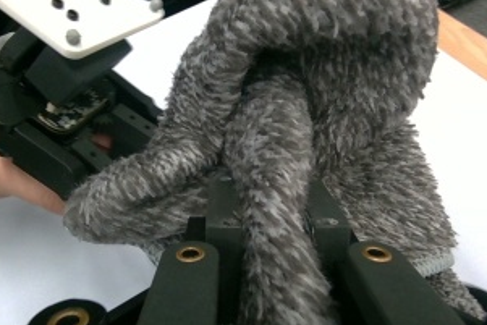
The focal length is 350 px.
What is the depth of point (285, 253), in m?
0.074
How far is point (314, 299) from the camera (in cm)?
6.9
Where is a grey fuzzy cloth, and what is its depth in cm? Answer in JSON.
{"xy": [301, 75], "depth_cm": 10.7}
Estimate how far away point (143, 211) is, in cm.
10.5
